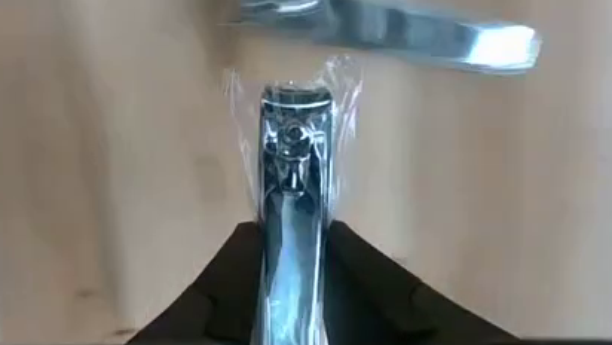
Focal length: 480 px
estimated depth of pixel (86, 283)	5.6 in
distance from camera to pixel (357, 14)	5.1 in
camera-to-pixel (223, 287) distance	2.9 in
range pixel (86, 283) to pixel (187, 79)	2.8 in
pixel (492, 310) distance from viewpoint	6.4 in
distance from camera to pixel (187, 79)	5.1 in
